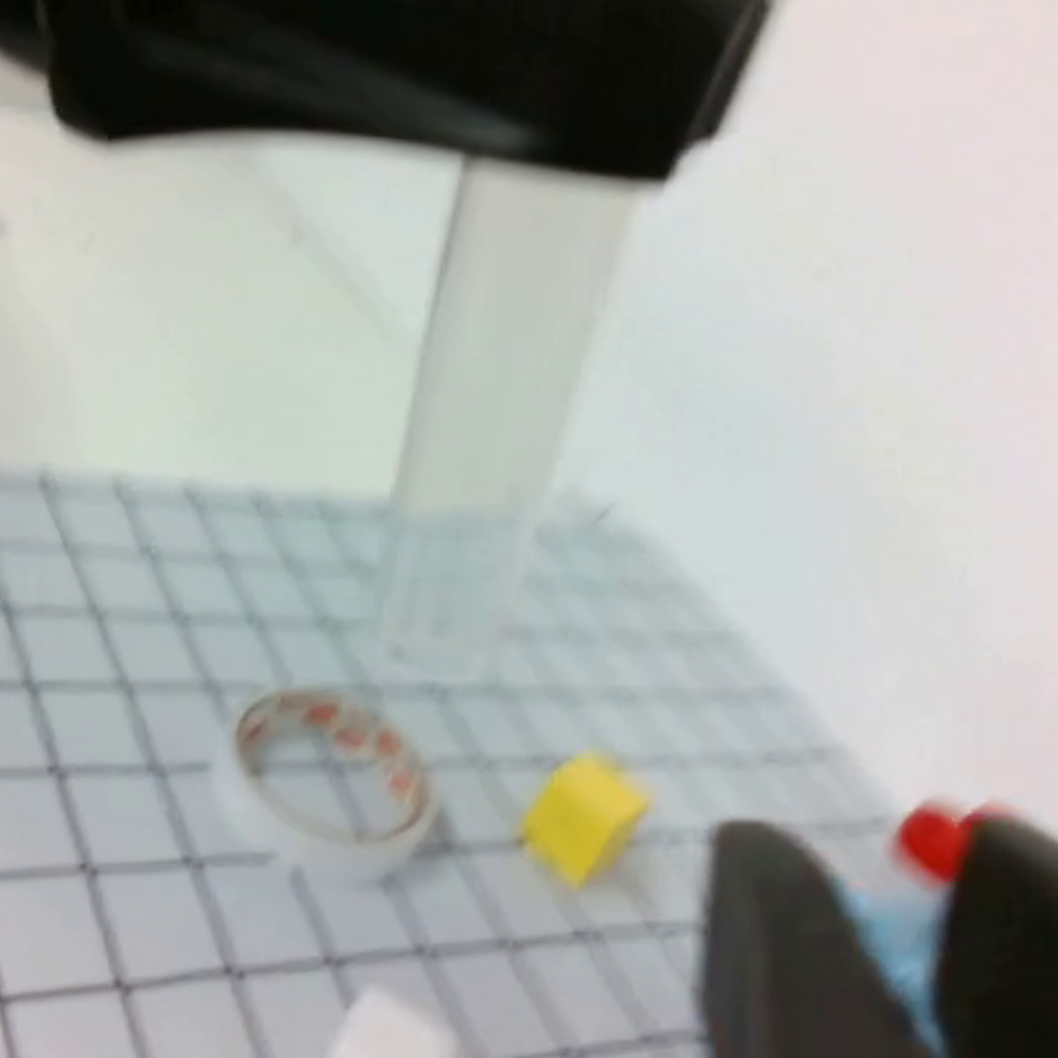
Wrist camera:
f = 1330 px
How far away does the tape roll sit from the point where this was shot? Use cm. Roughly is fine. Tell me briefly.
Close to 55 cm.
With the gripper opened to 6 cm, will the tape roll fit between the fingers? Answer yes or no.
no
